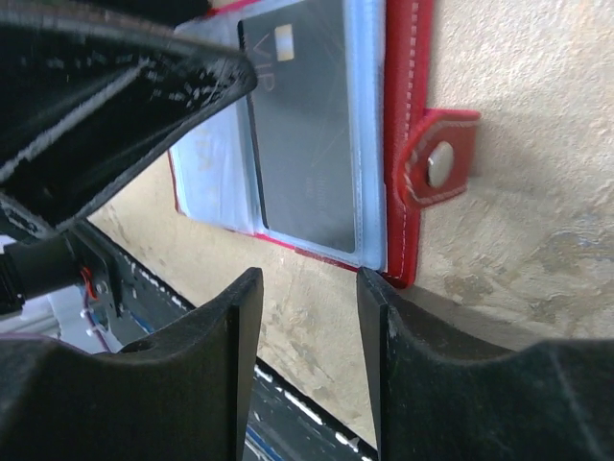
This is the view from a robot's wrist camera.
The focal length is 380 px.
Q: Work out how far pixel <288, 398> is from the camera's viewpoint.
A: Its depth is about 217mm.
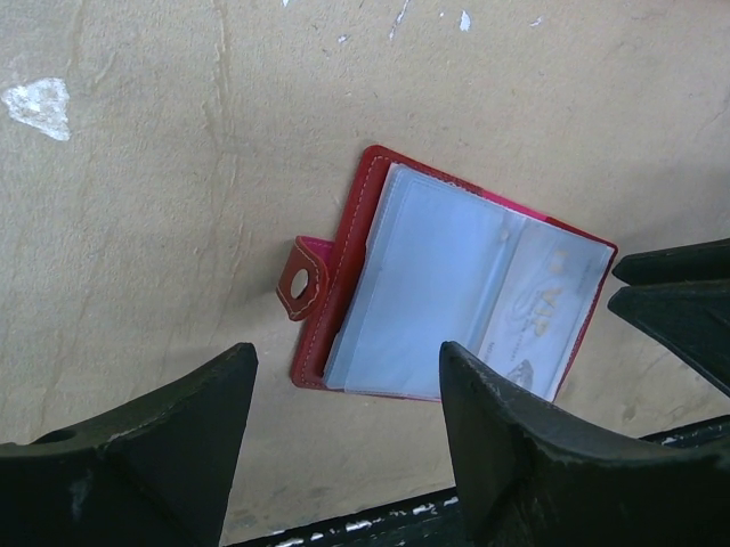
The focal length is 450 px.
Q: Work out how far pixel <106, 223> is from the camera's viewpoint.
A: Its depth is about 143mm.
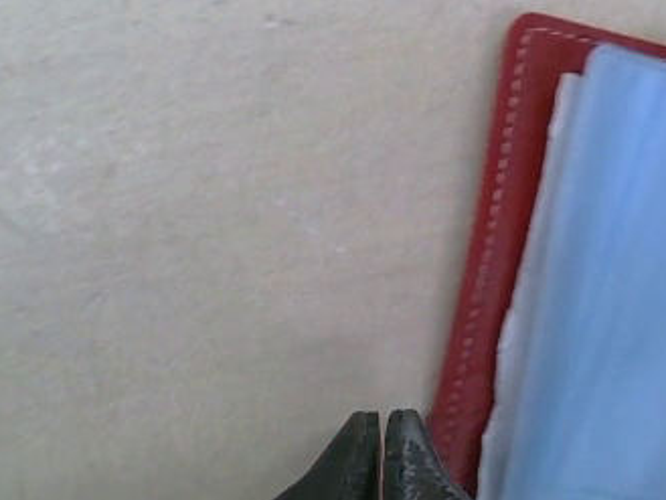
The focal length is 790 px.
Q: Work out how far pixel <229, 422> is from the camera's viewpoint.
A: Its depth is about 159mm.
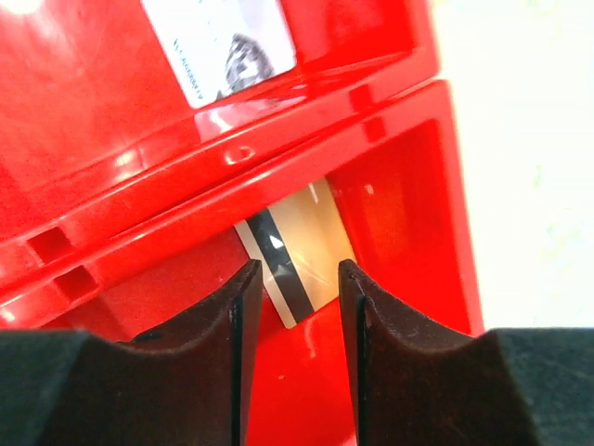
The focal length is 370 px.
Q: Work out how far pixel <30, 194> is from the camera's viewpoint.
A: Its depth is about 136mm.
